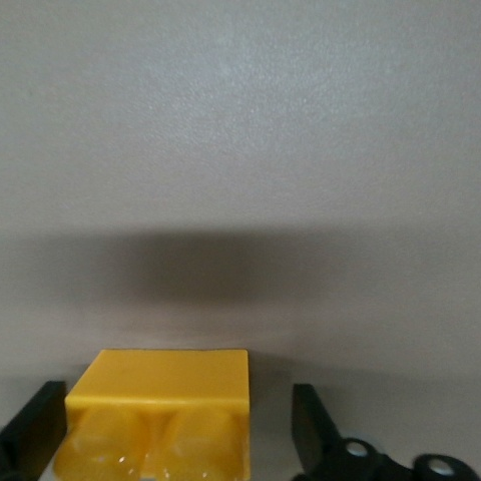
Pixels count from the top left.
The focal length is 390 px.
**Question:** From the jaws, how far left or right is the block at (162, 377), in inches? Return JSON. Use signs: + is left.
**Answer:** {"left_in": 0.2}

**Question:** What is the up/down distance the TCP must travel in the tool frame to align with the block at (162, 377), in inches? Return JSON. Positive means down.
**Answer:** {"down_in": -0.6}

